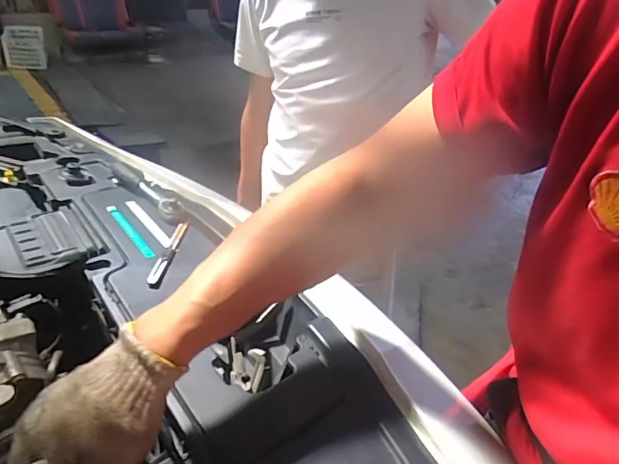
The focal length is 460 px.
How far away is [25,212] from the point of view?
2.142ft

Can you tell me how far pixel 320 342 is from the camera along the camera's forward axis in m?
0.50

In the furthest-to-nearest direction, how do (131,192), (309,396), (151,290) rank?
(131,192), (151,290), (309,396)

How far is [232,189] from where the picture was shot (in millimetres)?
2576

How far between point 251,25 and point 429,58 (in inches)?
13.27

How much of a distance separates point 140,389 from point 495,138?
0.30 metres

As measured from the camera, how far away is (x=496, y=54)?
287 millimetres

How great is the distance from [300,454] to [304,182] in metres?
0.24

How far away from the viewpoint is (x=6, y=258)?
1.880 feet

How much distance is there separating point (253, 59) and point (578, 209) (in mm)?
778

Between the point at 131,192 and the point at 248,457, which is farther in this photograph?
the point at 131,192

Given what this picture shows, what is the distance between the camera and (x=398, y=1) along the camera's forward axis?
0.73m

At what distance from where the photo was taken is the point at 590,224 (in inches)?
10.16

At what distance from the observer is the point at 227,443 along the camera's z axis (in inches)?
15.77

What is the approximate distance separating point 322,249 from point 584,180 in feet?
0.68

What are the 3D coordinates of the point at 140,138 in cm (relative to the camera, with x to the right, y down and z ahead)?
(-99.7, -54.9, 270.0)

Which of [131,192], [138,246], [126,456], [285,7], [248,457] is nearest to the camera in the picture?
[126,456]

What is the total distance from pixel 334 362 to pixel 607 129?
1.102ft

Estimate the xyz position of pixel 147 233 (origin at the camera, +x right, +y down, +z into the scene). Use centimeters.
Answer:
(-22.3, 0.1, 63.1)

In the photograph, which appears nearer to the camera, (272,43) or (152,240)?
(152,240)

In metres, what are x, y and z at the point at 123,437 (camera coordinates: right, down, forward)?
(-0.124, 0.137, 0.306)

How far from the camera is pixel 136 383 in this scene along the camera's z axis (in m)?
0.32

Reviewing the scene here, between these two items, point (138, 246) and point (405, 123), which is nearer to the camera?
point (405, 123)
